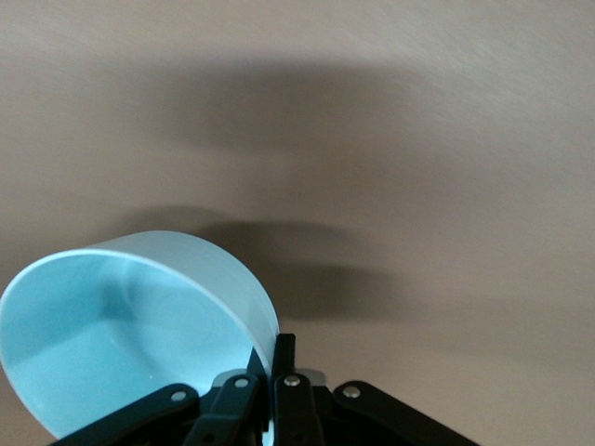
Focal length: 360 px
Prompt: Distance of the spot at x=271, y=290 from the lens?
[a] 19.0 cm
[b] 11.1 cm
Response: [a] 19.0 cm

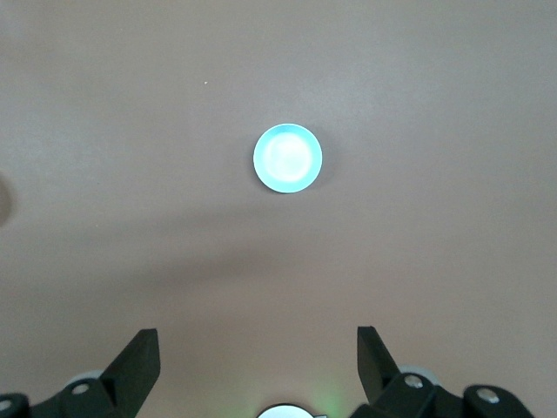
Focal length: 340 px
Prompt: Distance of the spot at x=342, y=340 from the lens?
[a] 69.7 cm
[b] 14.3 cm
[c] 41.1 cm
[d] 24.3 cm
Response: [a] 69.7 cm

